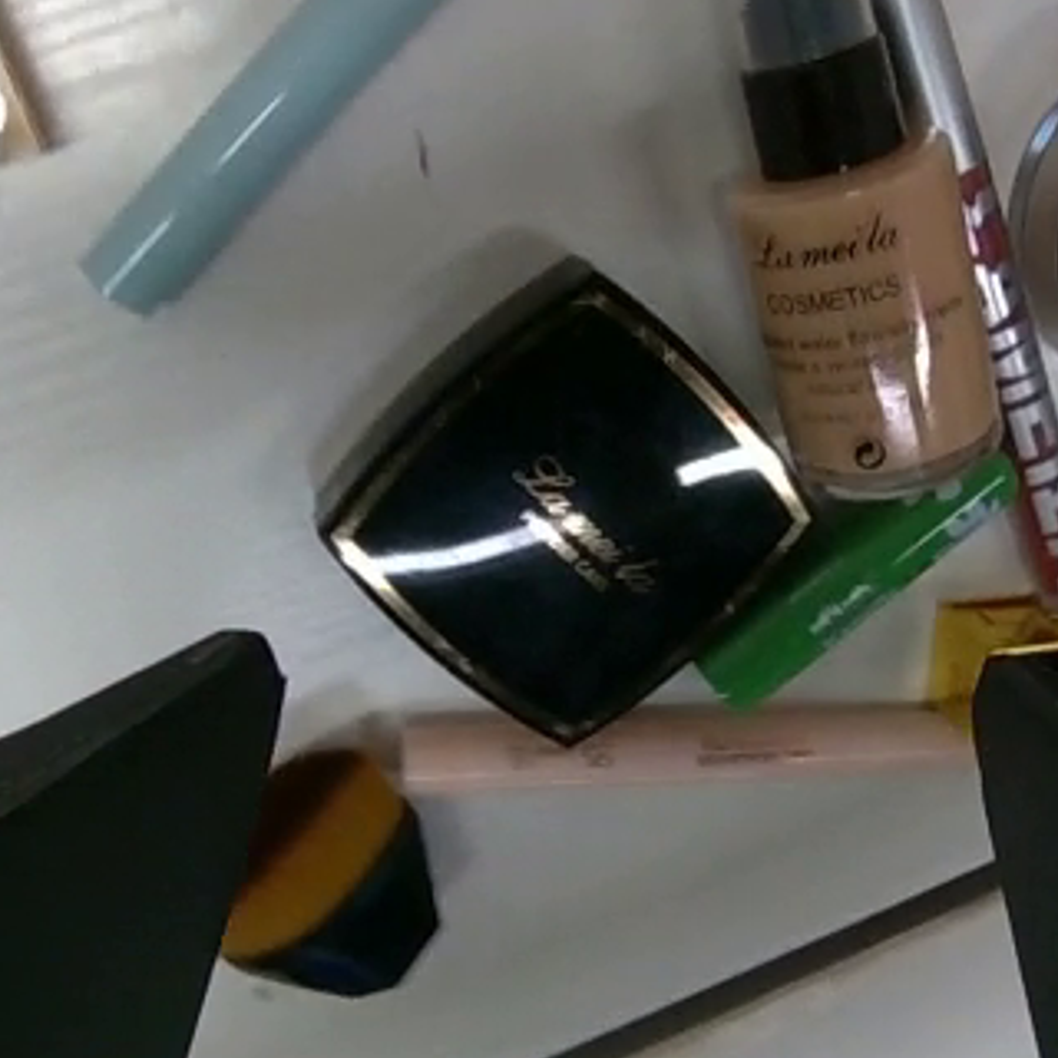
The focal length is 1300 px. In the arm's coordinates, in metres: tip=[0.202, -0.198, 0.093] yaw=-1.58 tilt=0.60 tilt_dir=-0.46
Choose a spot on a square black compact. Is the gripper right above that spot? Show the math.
Square black compact: pixel (567, 500)
Spot straight below the gripper: (519, 492)
Offset right in the image ≈ 0.008 m
Offset up in the image ≈ -0.002 m
Image right, in the arm's axes = (cos(yaw), sin(yaw)) = (cos(-1.58), sin(-1.58)) = (-0.009, -1.000)
Image up, in the arm's axes = (-sin(yaw), cos(yaw)) = (1.000, -0.009)
Move = offset right · image right + offset up · image up = 0.008 · (-0.009, -1.000) + (-0.002) · (1.000, -0.009) = (-0.002, -0.008) m
New position = tip + move = (0.202, -0.198) + (-0.002, -0.008) = (0.200, -0.206) m
Distance to move = √((-0.002)² + (-0.008)²) = 0.008 m
Lined up (within 0.02 m)? 0.008 < 0.02, so yes
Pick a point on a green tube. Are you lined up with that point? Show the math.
Green tube: pixel (857, 606)
Spot straight below the gripper: (519, 492)
Offset right in the image ≈ 0.061 m
Offset up in the image ≈ -0.027 m
Image right, in the arm's axes = (cos(yaw), sin(yaw)) = (cos(-1.58), sin(-1.58)) = (-0.009, -1.000)
Image up, in the arm's axes = (-sin(yaw), cos(yaw)) = (1.000, -0.009)
Move = offset right · image right + offset up · image up = 0.061 · (-0.009, -1.000) + (-0.027) · (1.000, -0.009) = (-0.028, -0.061) m
New position = tip + move = (0.202, -0.198) + (-0.028, -0.061) = (0.174, -0.259) m
Distance to move = √((-0.028)² + (-0.061)²) = 0.067 m
Lined up (within 0.02 m)? 0.067 ≥ 0.02, so no
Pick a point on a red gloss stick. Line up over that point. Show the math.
Red gloss stick: pixel (993, 276)
Spot straight below the gripper: (519, 492)
Offset right in the image ≈ 0.086 m
Offset up in the image ≈ 0.030 m
Image right, in the arm's axes = (cos(yaw), sin(yaw)) = (cos(-1.58), sin(-1.58)) = (-0.009, -1.000)
Image up, in the arm's axes = (-sin(yaw), cos(yaw)) = (1.000, -0.009)
Move = offset right · image right + offset up · image up = 0.086 · (-0.009, -1.000) + 0.030 · (1.000, -0.009) = (0.029, -0.086) m
New position = tip + move = (0.202, -0.198) + (0.029, -0.086) = (0.231, -0.284) m
Distance to move = √(0.029² + (-0.086)²) = 0.091 m
Lined up to begin with (within 0.02 m)? 0.091 ≥ 0.02, so no
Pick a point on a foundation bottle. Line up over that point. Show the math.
Foundation bottle: pixel (857, 282)
Spot straight below the gripper: (519, 492)
Offset right in the image ≈ 0.051 m
Offset up in the image ≈ 0.033 m
Image right, in the arm's axes = (cos(yaw), sin(yaw)) = (cos(-1.58), sin(-1.58)) = (-0.009, -1.000)
Image up, in the arm's axes = (-sin(yaw), cos(yaw)) = (1.000, -0.009)
Move = offset right · image right + offset up · image up = 0.051 · (-0.009, -1.000) + 0.033 · (1.000, -0.009) = (0.033, -0.051) m
New position = tip + move = (0.202, -0.198) + (0.033, -0.051) = (0.235, -0.249) m
Distance to move = √(0.033² + (-0.051)²) = 0.061 m
Lined up to begin with (within 0.02 m)? 0.061 ≥ 0.02, so no
